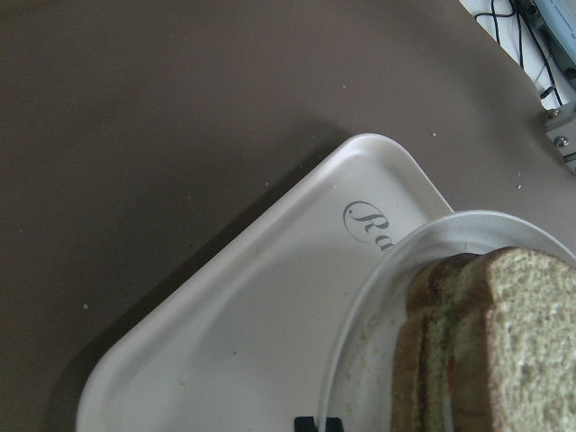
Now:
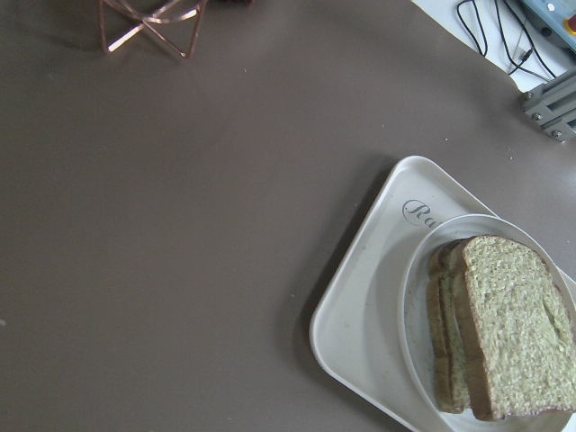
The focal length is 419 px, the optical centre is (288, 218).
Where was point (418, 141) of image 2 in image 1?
[391, 122]
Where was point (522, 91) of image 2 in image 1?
[546, 108]
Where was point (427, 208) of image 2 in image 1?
[385, 220]
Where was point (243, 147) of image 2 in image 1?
[86, 34]
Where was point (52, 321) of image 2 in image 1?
out of view
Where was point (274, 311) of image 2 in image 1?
[39, 332]
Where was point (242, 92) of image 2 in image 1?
out of view
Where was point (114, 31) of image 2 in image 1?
out of view
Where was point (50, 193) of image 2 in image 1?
out of view
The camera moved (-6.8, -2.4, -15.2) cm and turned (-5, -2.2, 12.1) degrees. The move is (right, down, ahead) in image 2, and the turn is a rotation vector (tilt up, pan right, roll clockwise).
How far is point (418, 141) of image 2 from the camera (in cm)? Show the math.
Same point in image 1: (391, 122)
Lens distortion: small
Without the rotation = (391, 122) rotated by (5, 2.2, -12.1) degrees = (384, 60)
Disparity in y = 60 - 141 = -81 px
Pixels from centre = 60 - 218 = -158 px
Depth = (focal length * move down - pixels from centre * move ahead) / disparity = (419 * (-2.4) - (-158) * (-15.2)) / (-81) = (-1005.6 - 2401.6) / (-81) = -3407.2 / (-81) = 42.1 cm
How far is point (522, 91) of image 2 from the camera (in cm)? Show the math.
Same point in image 1: (546, 108)
Lens distortion: small
Without the rotation = (546, 108) rotated by (5, 2.2, -12.1) degrees = (543, 8)
Disparity in y = 8 - 91 = -83 px
Pixels from centre = 8 - 218 = -210 px
Depth = (focal length * move down - pixels from centre * move ahead) / disparity = (419 * (-2.4) - (-210) * (-15.2)) / (-83) = (-1005.6 - 3192) / (-83) = -4197.6 / (-83) = 50.6 cm
